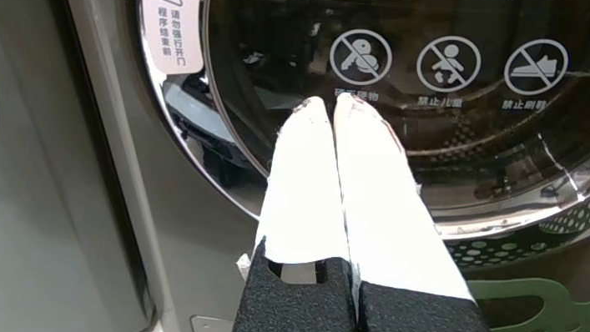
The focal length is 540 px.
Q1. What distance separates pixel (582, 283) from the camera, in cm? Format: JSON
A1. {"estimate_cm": 66.5}

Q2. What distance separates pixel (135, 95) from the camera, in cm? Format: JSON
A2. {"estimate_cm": 53.0}

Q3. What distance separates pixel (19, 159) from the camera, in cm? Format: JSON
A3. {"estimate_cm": 62.4}

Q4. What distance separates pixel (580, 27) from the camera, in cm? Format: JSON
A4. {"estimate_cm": 45.8}

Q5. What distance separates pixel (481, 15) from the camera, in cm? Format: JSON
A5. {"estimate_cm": 44.9}

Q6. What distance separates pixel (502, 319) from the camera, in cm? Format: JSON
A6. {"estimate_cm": 59.7}

